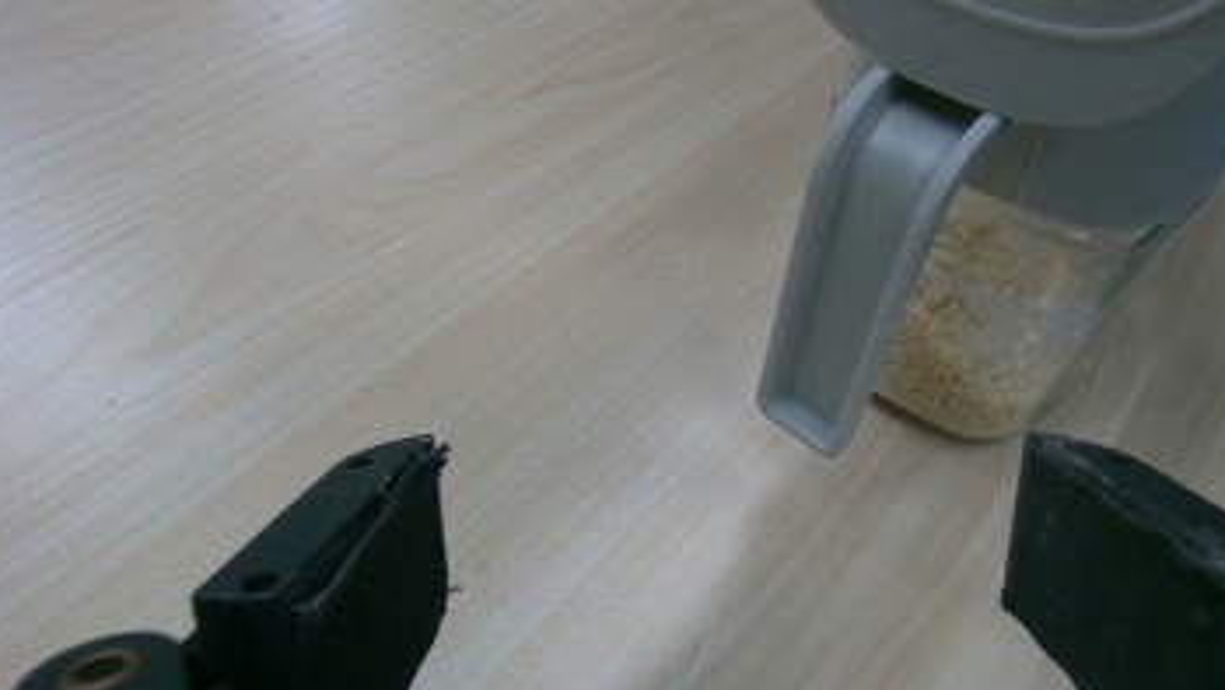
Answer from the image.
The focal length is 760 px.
<question>Before I go further, how long is the grey handle? No need to be exact.</question>
<answer>7 centimetres</answer>
<question>The grey handle: how wide? No need to be exact.</question>
<answer>2 centimetres</answer>
